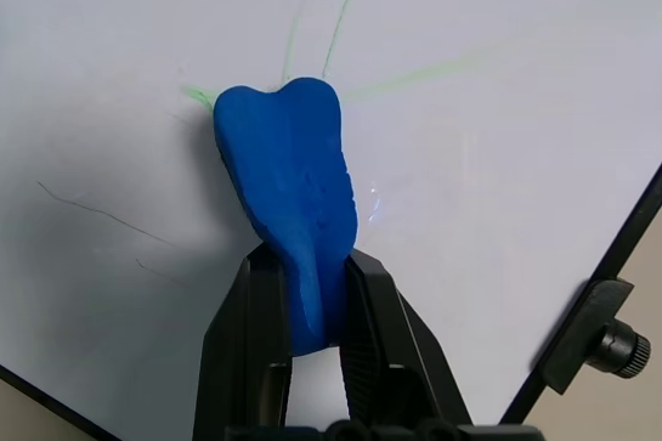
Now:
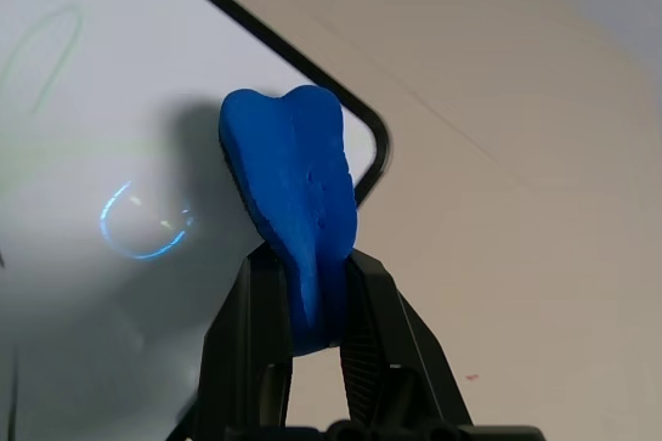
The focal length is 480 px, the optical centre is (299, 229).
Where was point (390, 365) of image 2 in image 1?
on the gripper
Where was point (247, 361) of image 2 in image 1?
on the gripper
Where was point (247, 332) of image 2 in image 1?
on the gripper
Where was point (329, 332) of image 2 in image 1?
on the gripper
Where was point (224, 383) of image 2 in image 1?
on the gripper
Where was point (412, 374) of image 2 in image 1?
on the gripper
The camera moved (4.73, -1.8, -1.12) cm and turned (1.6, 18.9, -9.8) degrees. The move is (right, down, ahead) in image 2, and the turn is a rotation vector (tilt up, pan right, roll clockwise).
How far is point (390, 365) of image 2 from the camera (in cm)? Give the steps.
Same point in image 1: it moves with the camera, so can't triangulate
Depth: about 8.6 cm
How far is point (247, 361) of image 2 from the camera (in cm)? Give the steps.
Same point in image 1: it moves with the camera, so can't triangulate
Depth: about 8.2 cm
